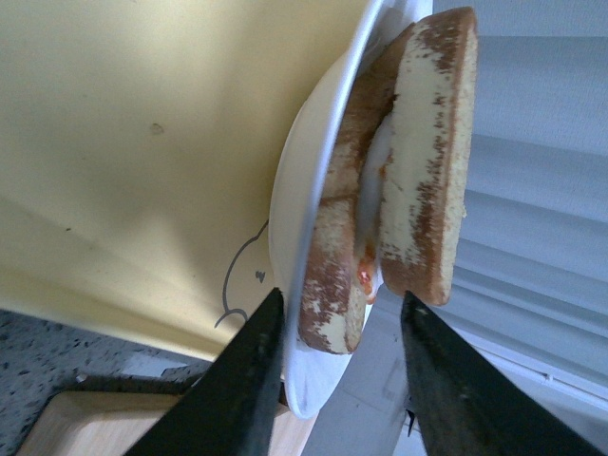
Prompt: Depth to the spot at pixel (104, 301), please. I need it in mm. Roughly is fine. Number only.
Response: 106

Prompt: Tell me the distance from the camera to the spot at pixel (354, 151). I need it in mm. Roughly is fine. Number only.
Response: 105

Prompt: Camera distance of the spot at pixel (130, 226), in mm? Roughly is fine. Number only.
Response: 109

